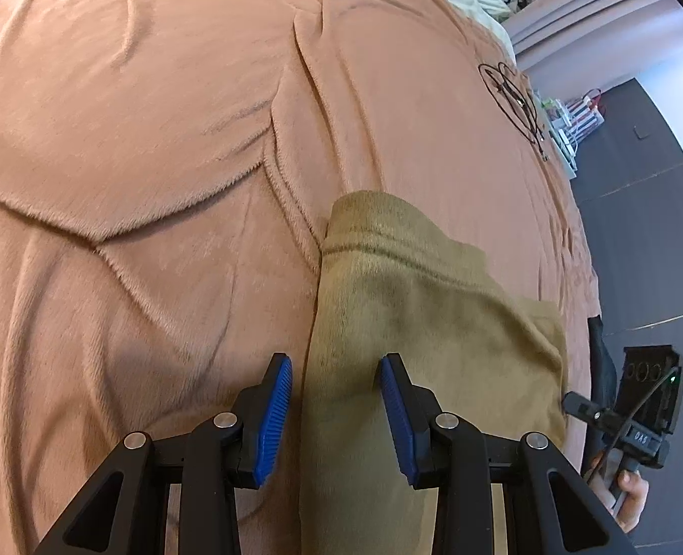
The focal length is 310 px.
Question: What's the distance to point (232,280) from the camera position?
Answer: 4.5 inches

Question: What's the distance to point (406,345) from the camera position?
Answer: 5.7 inches

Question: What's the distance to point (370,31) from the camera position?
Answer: 10.2 inches

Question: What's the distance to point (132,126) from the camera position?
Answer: 4.0 inches

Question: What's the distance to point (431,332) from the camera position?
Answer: 6.3 inches

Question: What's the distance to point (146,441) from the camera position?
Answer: 2.3 inches

